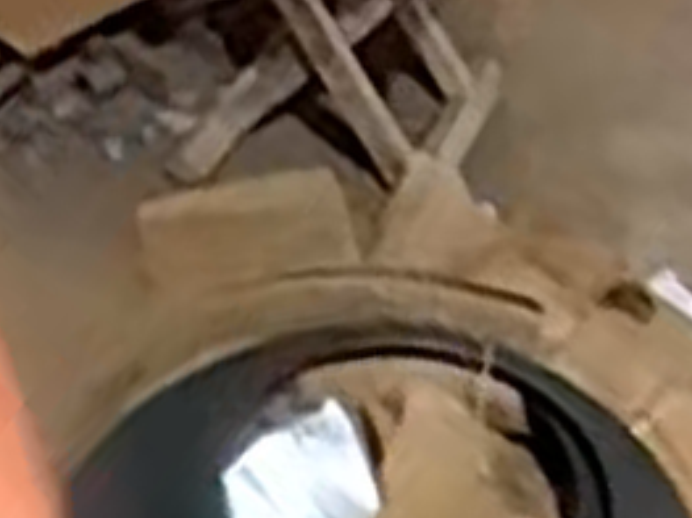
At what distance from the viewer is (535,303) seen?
161.9 centimetres

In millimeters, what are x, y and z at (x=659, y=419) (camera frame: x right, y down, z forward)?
(236, 121, 1573)

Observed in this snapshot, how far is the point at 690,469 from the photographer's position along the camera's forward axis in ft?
5.039

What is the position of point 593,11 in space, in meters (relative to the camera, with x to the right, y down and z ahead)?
(0.237, -0.236, 2.016)

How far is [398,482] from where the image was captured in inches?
53.62

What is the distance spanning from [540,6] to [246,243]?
437 millimetres

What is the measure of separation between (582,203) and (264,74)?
0.304 meters

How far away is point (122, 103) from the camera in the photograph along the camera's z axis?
6.042 feet

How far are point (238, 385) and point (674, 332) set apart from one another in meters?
0.365

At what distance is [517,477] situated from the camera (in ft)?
4.718

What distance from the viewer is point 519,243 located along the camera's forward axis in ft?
5.574

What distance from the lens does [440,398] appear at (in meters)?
1.451

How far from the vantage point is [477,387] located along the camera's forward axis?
1.469 m

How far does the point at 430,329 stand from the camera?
5.090ft

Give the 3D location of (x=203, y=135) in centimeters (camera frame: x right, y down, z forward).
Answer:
(-12.3, -10.7, 182.9)
